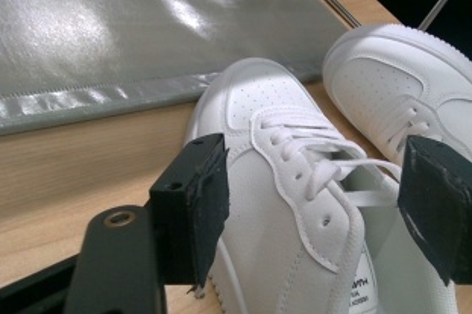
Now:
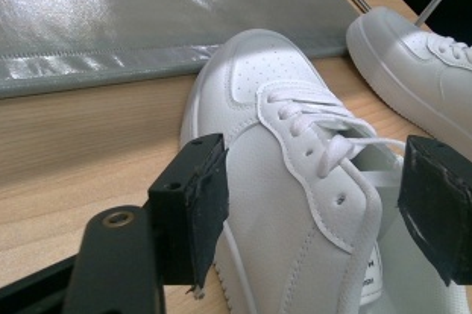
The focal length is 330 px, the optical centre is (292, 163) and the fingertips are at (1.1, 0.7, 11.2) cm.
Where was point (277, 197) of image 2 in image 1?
[269, 219]
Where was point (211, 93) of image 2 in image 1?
[208, 120]
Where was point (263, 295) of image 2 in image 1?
out of view
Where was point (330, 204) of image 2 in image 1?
[316, 225]
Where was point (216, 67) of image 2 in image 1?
[213, 95]
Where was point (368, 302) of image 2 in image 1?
out of view
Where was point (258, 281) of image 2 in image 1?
[254, 302]
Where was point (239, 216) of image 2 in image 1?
[235, 238]
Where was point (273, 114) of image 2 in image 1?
[266, 140]
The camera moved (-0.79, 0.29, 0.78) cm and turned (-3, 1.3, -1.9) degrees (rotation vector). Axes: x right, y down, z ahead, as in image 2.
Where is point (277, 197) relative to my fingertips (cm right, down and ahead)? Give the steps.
Match in image 1: (269, 219)
Lens distortion: small
With the camera's turn undone = (269, 219) rotated by (3, -1.3, 1.9) degrees = (260, 201)
Parallax in x = 260 - 277 = -17 px
Pixels from centre = 260 - 292 = -32 px
Depth = (focal length · move right - pixels from centre · move ahead) / parallax = (330 · (-0.79) - (-32) · 0.78) / (-17) = (-260.7 - (-24.96)) / (-17) = -235.74 / (-17) = 13.9 cm
Right of the camera = (x - centre x) · depth / focal length = (277 - 292) · 13.9 / 330 = -0.6 cm
Down from the camera = (y - centre y) · depth / focal length = (197 - 163) · 13.9 / 330 = 1.4 cm
From the fingertips = (right, down, depth) - fingertips = (-0.6, 1.4, 13.9) - (1.1, 0.7, 11.2) = (-1.7, 0.7, 2.7) cm
Between the fingers? no
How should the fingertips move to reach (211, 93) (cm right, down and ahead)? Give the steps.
Match in image 1: (208, 120)
Lens distortion: small
With the camera's turn undone = (208, 120) rotated by (3, -1.3, 1.9) degrees = (201, 99)
Parallax in x = 201 - 211 = -10 px
Pixels from centre = 201 - 292 = -91 px
Depth = (focal length · move right - pixels from centre · move ahead) / parallax = (330 · (-0.79) - (-91) · 0.78) / (-10) = (-260.7 - (-70.98)) / (-10) = -189.72 / (-10) = 19.0 cm
Right of the camera = (x - centre x) · depth / focal length = (211 - 292) · 19.0 / 330 = -4.7 cm
Down from the camera = (y - centre y) · depth / focal length = (93 - 163) · 19.0 / 330 = -4.0 cm
From the fingertips = (right, down, depth) - fingertips = (-4.7, -4.0, 19.0) - (1.1, 0.7, 11.2) = (-5.8, -4.7, 7.8) cm
Between the fingers? no
